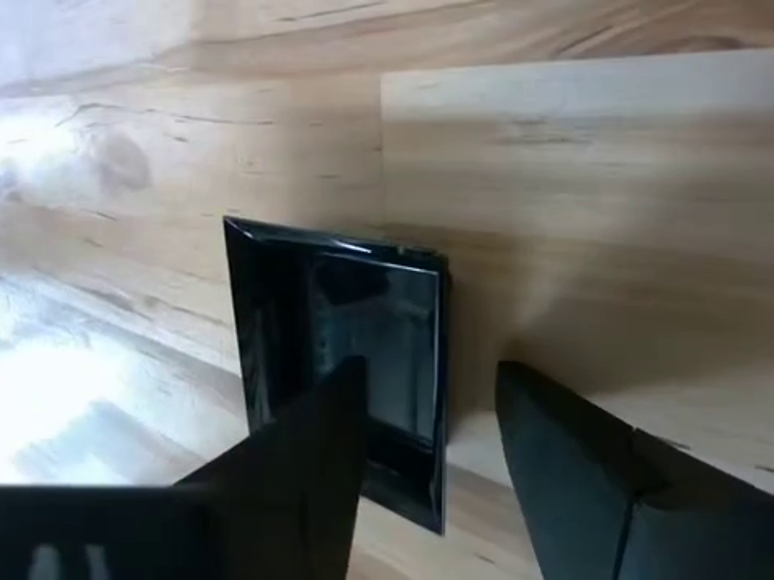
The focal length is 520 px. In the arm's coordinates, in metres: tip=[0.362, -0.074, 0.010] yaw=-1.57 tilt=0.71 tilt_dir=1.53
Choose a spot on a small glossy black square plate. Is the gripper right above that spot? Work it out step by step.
Small glossy black square plate: pixel (337, 297)
Spot straight below the gripper: (449, 383)
Offset right in the image ≈ -0.028 m
Offset up in the image ≈ 0.014 m
Image right, in the arm's axes = (cos(yaw), sin(yaw)) = (cos(-1.57), sin(-1.57)) = (0.001, -1.000)
Image up, in the arm's axes = (-sin(yaw), cos(yaw)) = (1.000, 0.001)
Move = offset right × image right + offset up × image up = -0.028 × (0.001, -1.000) + 0.014 × (1.000, 0.001) = (0.014, 0.028) m
Goal = tip + move = (0.362, -0.074) + (0.014, 0.028) = (0.376, -0.046) m
Distance to move = √(0.014² + 0.028²) = 0.031 m
Lined up (within 0.02 m)? 0.031 ≥ 0.02, so no
